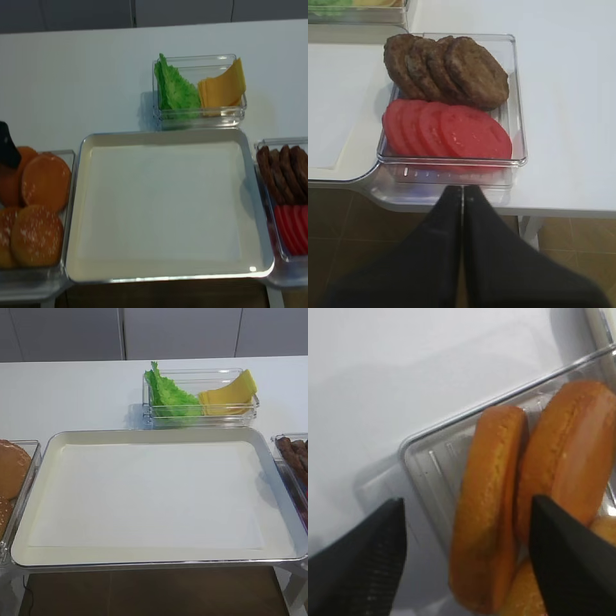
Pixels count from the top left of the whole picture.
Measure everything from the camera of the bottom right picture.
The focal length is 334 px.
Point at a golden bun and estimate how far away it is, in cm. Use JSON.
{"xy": [488, 514], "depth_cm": 12.0}
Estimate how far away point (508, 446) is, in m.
0.129
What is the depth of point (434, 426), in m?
0.200
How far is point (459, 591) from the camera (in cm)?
12.9
